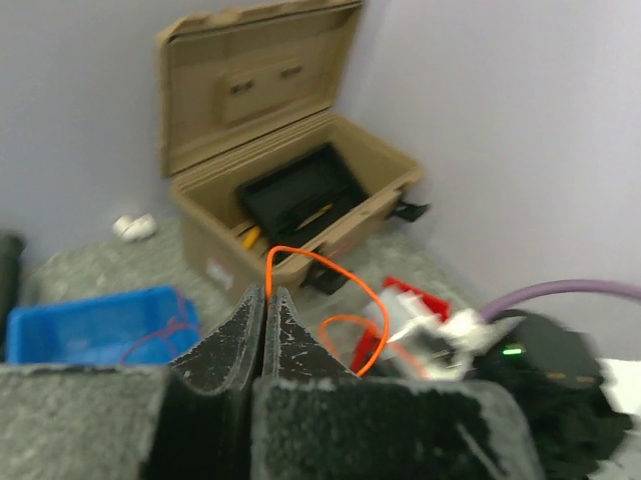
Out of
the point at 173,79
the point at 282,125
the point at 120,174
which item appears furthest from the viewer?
the point at 282,125

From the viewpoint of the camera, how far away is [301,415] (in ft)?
0.104

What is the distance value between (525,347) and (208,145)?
587mm

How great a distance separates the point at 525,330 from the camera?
29.2cm

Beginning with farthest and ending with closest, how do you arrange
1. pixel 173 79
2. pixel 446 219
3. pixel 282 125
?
pixel 446 219 > pixel 282 125 > pixel 173 79

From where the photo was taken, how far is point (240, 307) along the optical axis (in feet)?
0.387

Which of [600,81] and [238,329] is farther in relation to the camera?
[600,81]

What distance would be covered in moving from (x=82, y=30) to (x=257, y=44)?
0.257 metres

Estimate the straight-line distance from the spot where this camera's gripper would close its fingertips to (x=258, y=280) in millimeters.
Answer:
486

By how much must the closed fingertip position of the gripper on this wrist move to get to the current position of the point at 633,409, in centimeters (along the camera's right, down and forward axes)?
(25.3, 11.0, 19.3)

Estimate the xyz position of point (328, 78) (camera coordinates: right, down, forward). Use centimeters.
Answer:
(1.4, -33.1, 88.9)

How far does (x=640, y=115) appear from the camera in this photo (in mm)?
638

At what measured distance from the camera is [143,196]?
2.573 feet

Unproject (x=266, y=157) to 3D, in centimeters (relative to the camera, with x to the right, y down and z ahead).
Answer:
(-10.1, -15.4, 80.5)

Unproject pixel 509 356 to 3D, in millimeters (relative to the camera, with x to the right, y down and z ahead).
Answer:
(122, 76, 287)

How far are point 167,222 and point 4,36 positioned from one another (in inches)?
16.49

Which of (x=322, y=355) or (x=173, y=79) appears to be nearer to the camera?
(x=322, y=355)

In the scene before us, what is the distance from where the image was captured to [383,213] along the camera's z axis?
822 millimetres

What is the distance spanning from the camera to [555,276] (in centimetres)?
80.4

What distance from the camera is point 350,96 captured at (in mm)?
973

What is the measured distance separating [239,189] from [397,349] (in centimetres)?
55.1

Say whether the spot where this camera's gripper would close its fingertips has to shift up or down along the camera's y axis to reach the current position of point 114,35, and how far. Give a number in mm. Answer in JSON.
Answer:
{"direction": "up", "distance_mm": 298}

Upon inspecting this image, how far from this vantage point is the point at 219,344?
9.0 cm

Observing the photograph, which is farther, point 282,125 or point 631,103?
point 282,125

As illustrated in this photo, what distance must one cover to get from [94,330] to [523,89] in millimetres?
774

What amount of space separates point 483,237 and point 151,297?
63.5cm

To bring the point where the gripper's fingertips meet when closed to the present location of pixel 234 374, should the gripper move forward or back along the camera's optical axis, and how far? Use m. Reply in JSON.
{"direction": "back", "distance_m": 0.074}
